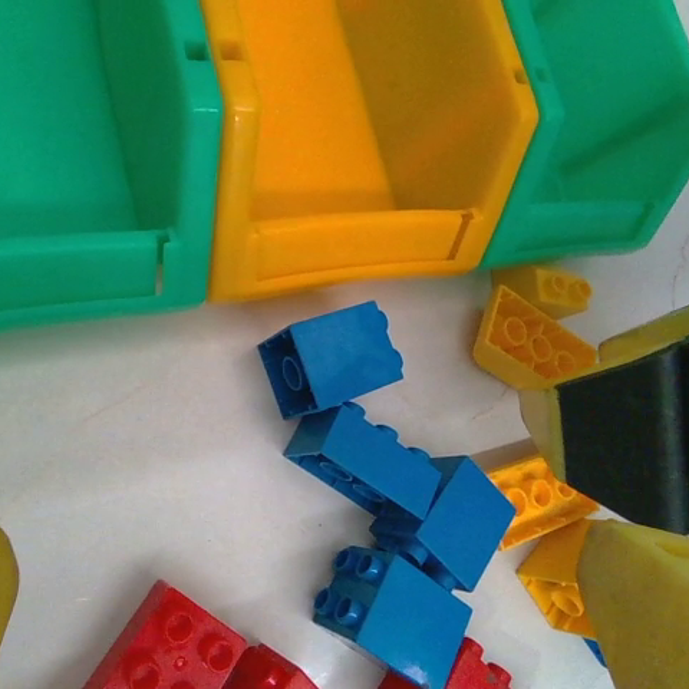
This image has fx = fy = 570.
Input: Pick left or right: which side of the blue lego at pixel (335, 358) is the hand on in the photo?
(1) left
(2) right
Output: (1)
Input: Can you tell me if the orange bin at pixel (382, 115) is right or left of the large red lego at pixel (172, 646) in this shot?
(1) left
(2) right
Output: (2)
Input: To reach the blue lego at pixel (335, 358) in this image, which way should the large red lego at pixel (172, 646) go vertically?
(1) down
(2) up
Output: (2)
